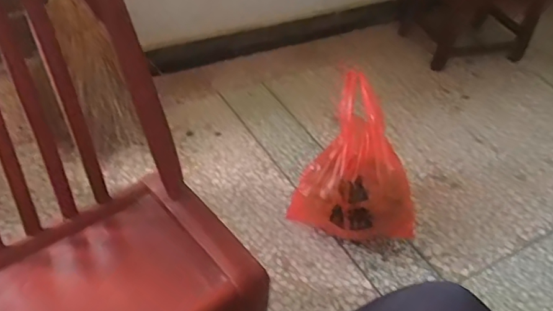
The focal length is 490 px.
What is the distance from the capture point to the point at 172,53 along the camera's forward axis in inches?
68.58

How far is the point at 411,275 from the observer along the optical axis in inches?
40.58

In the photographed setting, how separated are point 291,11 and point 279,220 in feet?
2.941

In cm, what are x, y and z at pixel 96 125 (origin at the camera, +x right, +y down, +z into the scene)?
(-43.3, -7.2, 117.7)

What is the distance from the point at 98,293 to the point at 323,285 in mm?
495

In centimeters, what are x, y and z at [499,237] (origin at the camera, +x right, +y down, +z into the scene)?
(51.0, 18.7, 111.8)

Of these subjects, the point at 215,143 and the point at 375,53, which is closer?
the point at 215,143

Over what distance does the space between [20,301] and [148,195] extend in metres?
0.217

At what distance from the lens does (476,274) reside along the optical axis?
3.418 feet

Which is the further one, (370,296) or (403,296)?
(370,296)

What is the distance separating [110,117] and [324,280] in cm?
63.4

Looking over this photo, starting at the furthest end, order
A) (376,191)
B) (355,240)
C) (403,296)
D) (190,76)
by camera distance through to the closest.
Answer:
(190,76) > (355,240) > (376,191) > (403,296)

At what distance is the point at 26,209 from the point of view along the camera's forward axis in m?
0.646

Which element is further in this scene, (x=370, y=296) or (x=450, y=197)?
(x=450, y=197)

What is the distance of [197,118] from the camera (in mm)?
1339

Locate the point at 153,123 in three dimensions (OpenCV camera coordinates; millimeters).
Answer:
(-170, -45, 677)

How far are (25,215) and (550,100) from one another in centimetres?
142.4

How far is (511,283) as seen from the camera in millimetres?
1027

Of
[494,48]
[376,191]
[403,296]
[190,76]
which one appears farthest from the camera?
[494,48]

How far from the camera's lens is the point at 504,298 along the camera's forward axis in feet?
3.269

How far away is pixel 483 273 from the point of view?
3.415ft

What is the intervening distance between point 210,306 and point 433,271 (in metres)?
0.599

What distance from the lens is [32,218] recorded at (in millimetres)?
656
